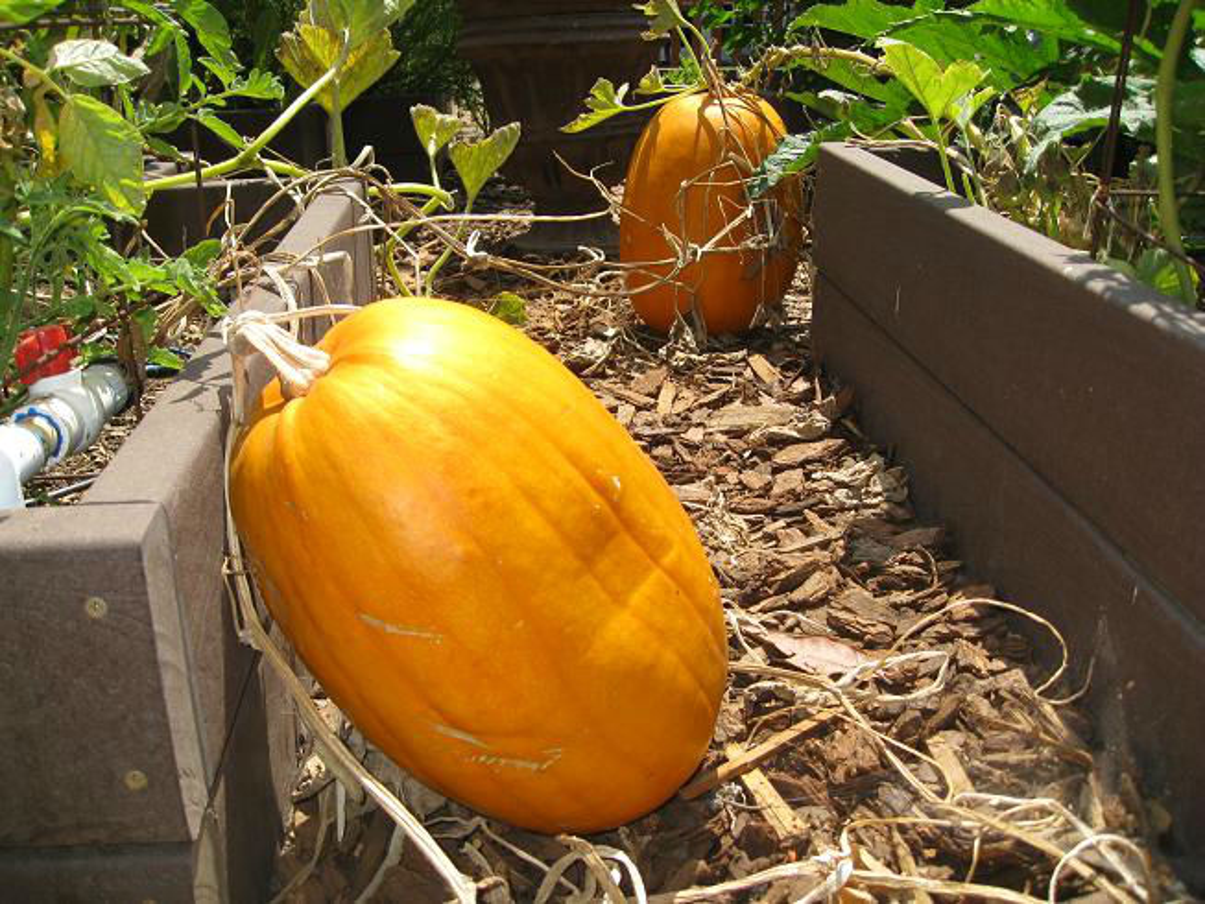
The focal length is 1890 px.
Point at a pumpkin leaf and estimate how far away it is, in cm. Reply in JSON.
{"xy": [102, 152], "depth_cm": 124.1}
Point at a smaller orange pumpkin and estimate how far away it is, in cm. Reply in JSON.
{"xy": [705, 211], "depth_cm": 229.9}
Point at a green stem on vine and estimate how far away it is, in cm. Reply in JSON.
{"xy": [255, 144], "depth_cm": 163.4}
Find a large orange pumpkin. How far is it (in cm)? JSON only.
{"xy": [486, 569], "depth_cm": 123.7}
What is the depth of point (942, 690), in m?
1.512
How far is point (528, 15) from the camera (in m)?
2.997
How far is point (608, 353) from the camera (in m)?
2.324
